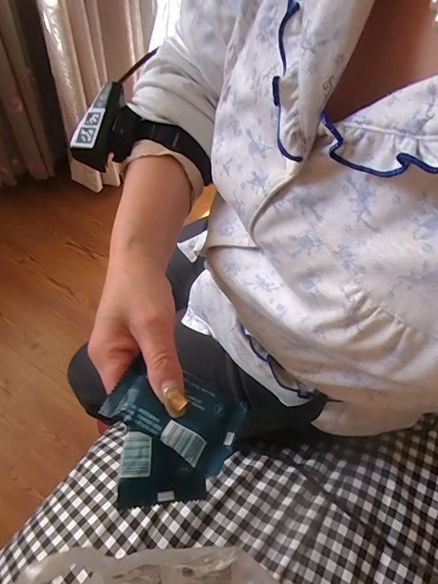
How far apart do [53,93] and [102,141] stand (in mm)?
1445

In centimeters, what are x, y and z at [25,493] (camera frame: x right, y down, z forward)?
(-45.2, 47.0, 90.1)

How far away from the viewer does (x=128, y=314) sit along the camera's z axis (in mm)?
256

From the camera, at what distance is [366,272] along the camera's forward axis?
0.19 m

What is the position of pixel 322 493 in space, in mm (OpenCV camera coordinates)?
(117, 228, 433)

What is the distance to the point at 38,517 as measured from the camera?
442 millimetres

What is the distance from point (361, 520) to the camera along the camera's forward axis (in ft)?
1.36

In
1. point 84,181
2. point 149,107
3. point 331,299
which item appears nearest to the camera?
point 331,299

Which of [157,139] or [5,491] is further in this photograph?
[5,491]

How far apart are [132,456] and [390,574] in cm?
33.0

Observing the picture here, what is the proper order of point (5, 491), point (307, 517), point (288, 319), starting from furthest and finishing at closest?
point (5, 491), point (307, 517), point (288, 319)

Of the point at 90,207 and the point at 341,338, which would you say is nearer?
the point at 341,338

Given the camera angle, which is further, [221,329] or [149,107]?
[221,329]

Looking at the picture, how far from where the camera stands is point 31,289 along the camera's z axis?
4.049ft

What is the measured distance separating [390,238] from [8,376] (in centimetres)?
113.1

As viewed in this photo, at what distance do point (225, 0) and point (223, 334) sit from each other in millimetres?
297

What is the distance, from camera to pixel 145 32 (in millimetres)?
1255

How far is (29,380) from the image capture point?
1064 mm

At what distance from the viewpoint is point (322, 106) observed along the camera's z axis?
0.597ft

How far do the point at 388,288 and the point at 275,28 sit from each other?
0.511 feet

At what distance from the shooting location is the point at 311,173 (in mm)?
207

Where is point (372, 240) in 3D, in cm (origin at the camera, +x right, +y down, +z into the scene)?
(7.7, -2.6, 19.2)

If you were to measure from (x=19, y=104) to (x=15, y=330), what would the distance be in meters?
0.72
